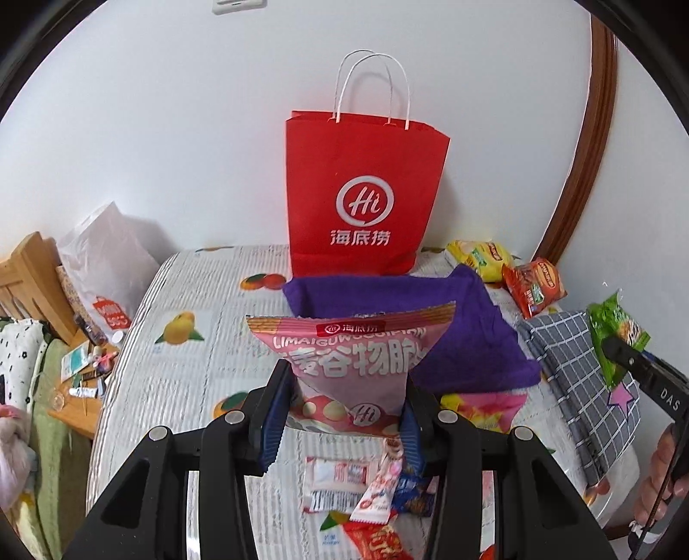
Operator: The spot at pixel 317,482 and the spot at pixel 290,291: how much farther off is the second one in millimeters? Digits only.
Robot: 164
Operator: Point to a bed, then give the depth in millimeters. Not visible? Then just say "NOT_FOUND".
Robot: 194,366, 316 millimetres
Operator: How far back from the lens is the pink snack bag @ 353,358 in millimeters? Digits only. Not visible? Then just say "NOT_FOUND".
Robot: 85
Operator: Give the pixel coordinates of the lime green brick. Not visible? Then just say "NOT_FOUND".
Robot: NOT_FOUND
